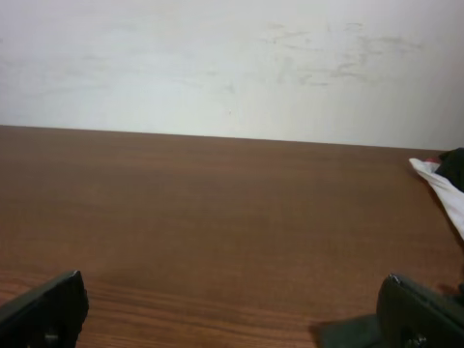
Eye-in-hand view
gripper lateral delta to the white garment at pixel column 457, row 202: Right by 30.4 cm
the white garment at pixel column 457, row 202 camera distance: 42.1 cm
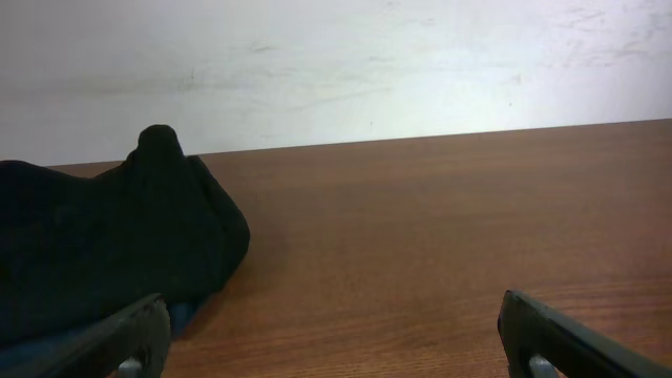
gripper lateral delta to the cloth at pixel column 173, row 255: Left by 13.9 cm
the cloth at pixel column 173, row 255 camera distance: 28.9 cm
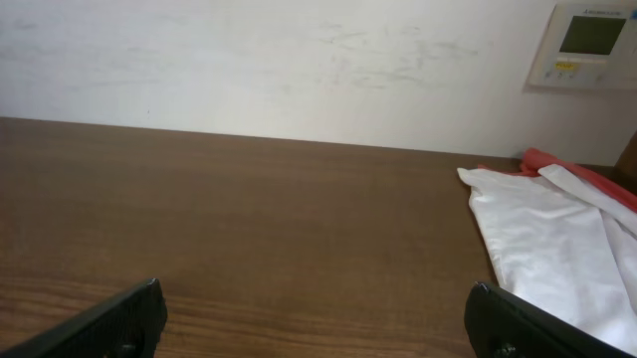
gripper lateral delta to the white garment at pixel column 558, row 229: Right by 30.7 cm
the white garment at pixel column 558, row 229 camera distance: 40.6 cm
